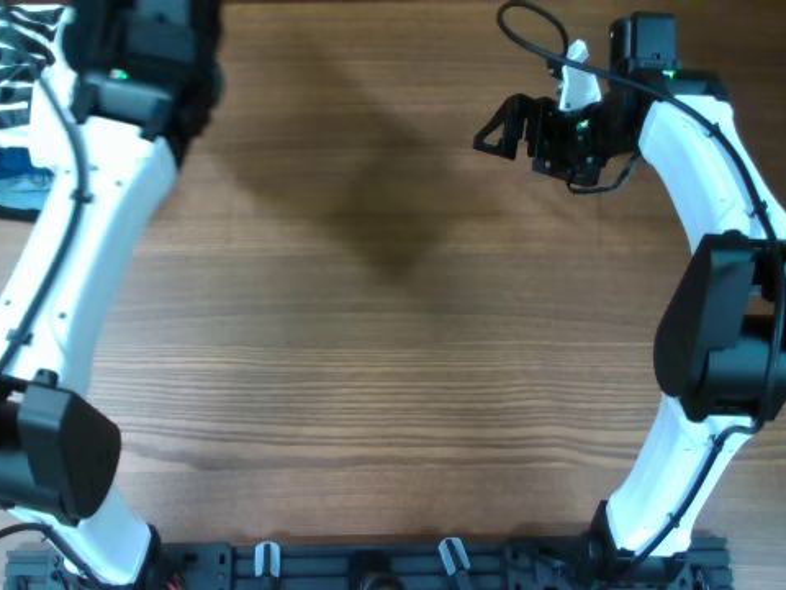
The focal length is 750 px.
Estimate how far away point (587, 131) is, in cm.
76.6
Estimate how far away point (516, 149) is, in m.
0.808
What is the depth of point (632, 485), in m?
0.661
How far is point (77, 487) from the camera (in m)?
0.445
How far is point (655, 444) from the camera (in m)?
0.615
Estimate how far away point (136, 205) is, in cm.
48.2
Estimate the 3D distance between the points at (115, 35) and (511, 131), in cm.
40.9
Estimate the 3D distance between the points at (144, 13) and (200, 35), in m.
0.043
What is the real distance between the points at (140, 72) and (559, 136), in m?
0.470
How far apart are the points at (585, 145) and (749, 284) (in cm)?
31.7
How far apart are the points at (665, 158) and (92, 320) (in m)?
0.470
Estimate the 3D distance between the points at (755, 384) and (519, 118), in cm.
39.0
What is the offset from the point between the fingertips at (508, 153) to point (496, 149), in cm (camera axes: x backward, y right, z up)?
8.1, -3.1, -1.2
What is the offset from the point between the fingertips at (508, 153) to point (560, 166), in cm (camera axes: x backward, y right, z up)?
7.5, 4.1, -2.9
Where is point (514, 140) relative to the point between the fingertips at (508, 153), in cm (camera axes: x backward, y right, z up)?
9.3, -1.4, -0.3
